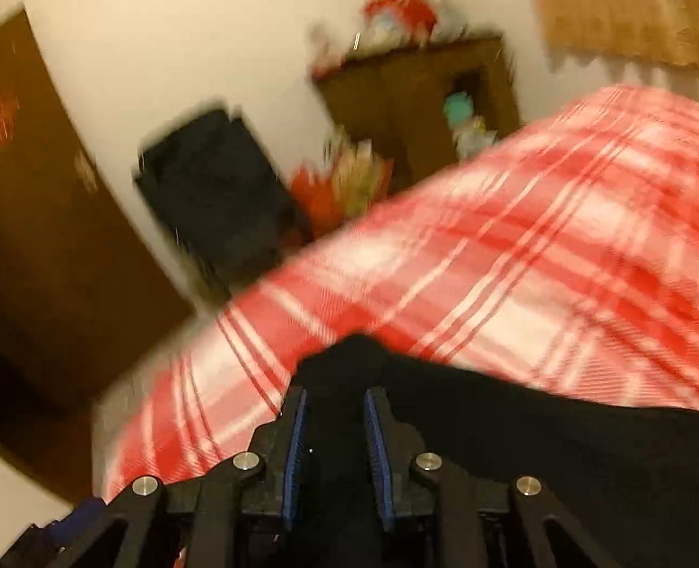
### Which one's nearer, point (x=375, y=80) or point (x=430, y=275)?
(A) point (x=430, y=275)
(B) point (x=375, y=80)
A

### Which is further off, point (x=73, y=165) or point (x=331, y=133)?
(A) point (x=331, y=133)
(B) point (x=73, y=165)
A

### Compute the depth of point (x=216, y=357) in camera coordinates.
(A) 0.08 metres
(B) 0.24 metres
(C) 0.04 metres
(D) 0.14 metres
B

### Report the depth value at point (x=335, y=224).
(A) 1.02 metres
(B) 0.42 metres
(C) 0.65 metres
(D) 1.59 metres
D

